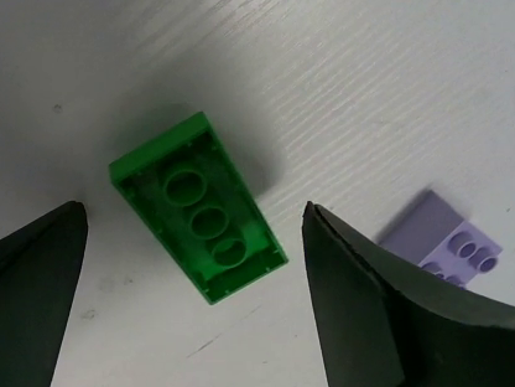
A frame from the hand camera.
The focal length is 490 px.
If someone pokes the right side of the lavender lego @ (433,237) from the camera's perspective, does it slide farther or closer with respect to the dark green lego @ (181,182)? Closer.
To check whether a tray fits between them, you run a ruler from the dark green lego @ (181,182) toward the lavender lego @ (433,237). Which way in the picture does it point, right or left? Right.
